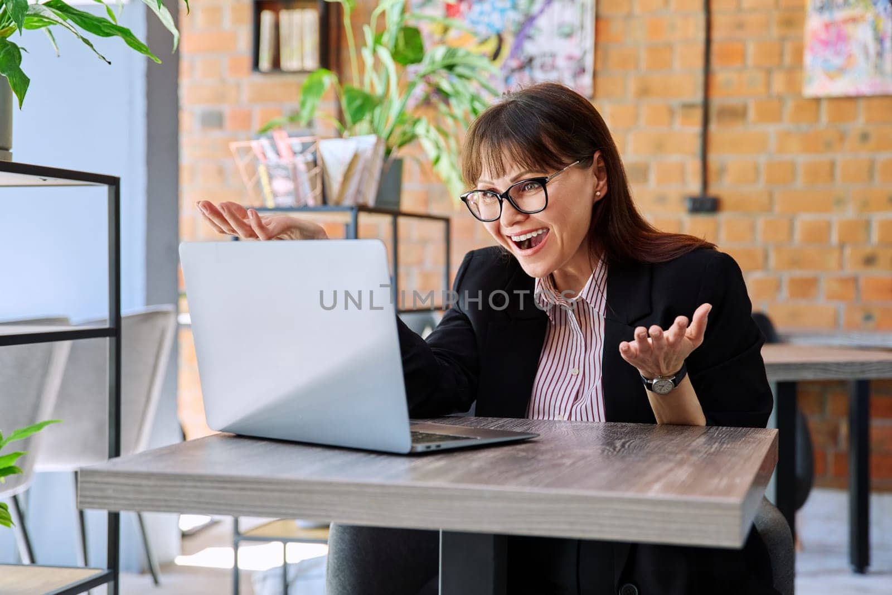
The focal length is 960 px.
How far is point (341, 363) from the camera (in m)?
1.01
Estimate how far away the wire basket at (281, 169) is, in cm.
250.6
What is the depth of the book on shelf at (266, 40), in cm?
398.2
